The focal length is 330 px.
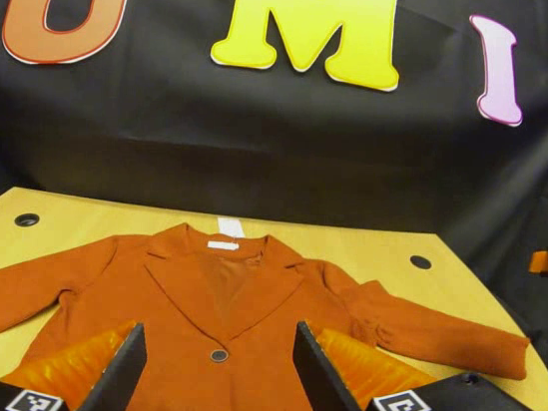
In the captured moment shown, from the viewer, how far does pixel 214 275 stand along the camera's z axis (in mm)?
475

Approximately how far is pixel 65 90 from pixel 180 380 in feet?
1.865

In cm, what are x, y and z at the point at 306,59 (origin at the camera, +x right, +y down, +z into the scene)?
(6.5, -28.6, 50.1)

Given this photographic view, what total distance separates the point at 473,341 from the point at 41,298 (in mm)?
628

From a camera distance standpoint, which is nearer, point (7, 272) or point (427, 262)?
point (7, 272)

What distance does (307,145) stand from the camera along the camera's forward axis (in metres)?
0.575

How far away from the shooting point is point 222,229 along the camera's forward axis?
60.6 cm

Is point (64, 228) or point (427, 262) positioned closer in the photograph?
point (64, 228)

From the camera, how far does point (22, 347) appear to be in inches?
10.19

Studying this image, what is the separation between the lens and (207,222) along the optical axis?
2.034 ft

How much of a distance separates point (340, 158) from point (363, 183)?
0.086 meters

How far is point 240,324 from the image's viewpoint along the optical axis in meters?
0.391

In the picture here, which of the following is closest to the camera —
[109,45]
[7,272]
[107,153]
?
[7,272]

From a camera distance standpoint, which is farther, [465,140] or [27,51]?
[465,140]

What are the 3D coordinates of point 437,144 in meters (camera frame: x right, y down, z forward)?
(0.352, -0.142, 0.605)

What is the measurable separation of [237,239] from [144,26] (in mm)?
472

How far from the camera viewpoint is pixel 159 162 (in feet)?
1.858

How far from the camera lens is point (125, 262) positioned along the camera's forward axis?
1.498 feet

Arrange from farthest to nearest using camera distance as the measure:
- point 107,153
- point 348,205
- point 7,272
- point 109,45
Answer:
point 348,205 → point 107,153 → point 109,45 → point 7,272

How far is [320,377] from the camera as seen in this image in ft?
0.340

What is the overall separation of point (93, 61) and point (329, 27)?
16.97 inches

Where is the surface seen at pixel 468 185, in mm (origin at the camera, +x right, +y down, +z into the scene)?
(480, -52, 677)

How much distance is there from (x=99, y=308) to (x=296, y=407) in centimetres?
28.6
